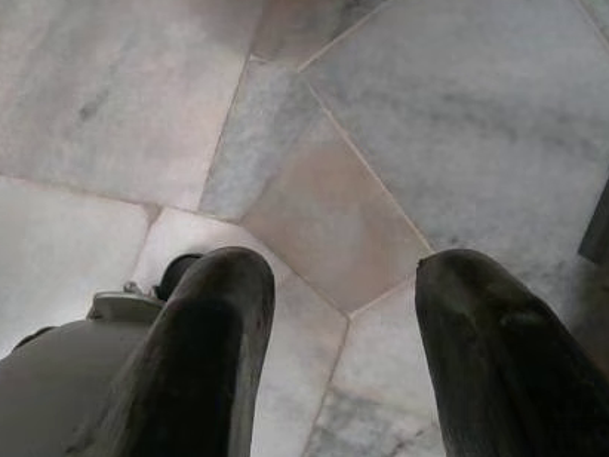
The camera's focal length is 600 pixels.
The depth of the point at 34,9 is 62.2 centimeters.
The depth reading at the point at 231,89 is 63.9 centimeters.
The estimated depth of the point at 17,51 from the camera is 62.2 centimeters.
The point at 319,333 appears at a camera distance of 66.1 centimeters.
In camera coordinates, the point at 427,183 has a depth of 65.8 centimeters.
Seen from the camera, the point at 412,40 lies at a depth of 64.8 centimeters.
